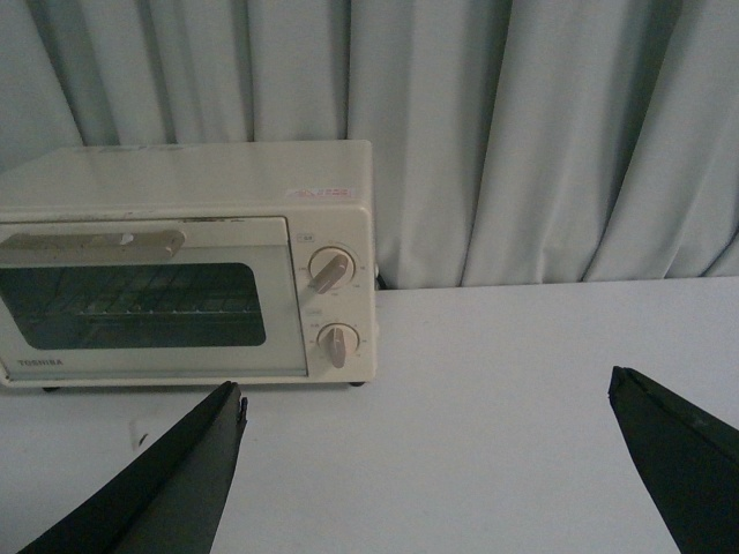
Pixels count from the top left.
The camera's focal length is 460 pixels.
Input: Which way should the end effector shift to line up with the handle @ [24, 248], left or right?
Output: Left, that's it.
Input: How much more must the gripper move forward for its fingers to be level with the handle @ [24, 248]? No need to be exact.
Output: Roughly 22 cm ahead of the tips.
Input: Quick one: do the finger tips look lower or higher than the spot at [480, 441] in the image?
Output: The finger tips are higher in the image.
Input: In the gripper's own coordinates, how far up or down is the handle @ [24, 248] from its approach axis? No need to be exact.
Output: Go 7 cm down.
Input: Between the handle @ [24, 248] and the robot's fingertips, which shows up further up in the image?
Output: The handle @ [24, 248] is further up in the image.
